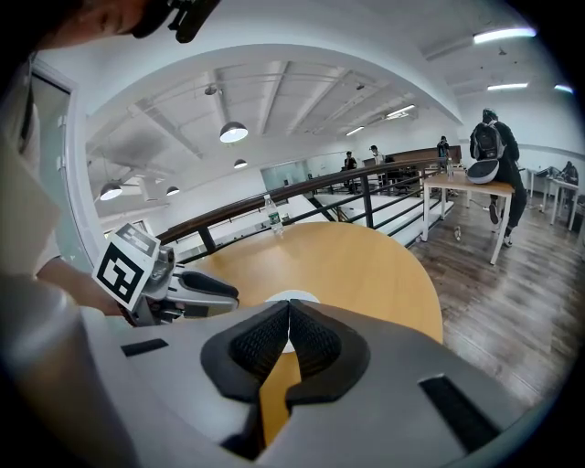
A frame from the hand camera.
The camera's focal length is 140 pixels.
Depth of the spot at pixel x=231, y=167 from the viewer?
5.6 meters.
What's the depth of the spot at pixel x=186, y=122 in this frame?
2.7 meters.
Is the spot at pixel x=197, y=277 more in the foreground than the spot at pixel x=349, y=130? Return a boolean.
True
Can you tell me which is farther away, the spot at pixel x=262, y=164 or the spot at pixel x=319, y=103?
The spot at pixel x=262, y=164.
